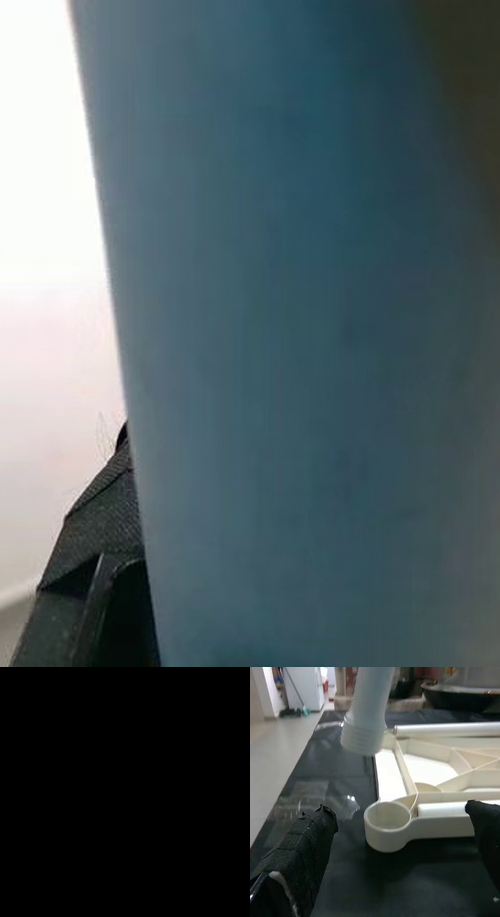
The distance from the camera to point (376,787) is 34.5 cm.
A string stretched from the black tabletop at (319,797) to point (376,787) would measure 9.1 cm.
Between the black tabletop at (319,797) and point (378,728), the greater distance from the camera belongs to the black tabletop at (319,797).
